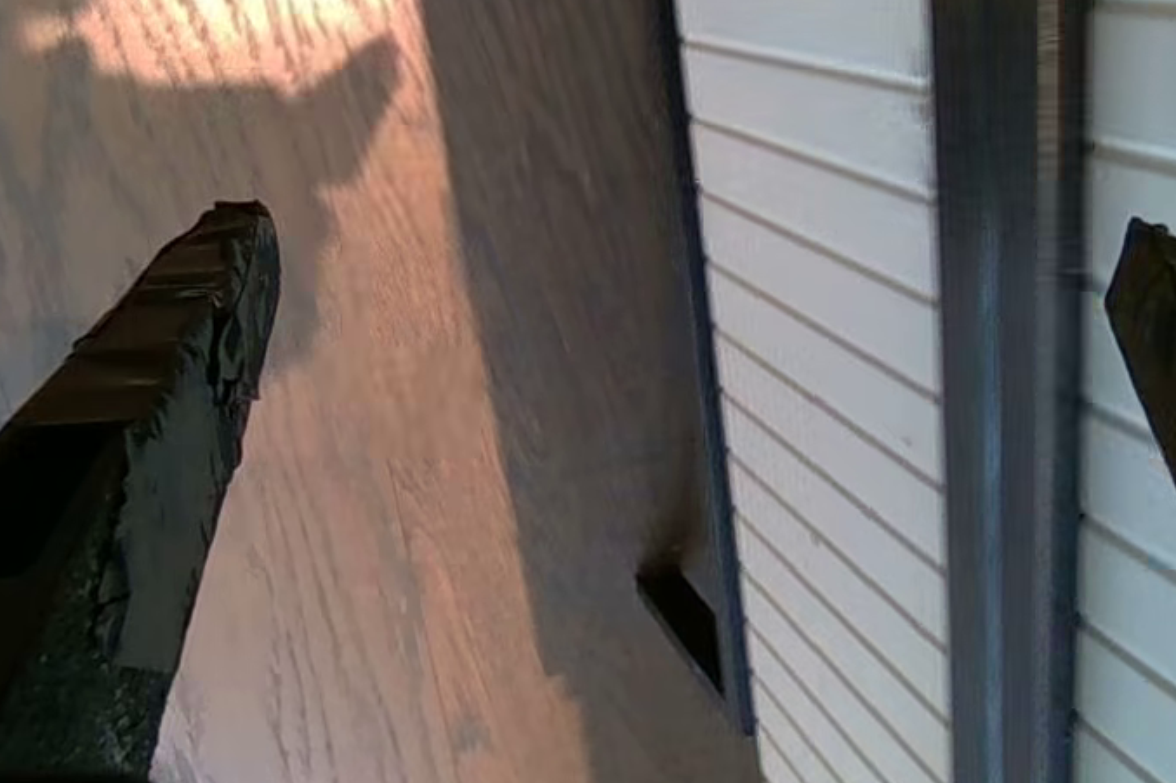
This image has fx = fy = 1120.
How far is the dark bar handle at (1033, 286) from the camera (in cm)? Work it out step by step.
True span ≈ 2.5 cm
Endpoints: (938, 286), (1086, 286)
Apparent span = 1086 − 938 = 148 px
Distance from the camera = focal length × true span ÷ apparent span = 1120 × 2.5 ÷ 148 = 18.9 cm
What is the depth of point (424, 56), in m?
0.419
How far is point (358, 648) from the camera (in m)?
0.477
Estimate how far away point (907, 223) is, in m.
0.224
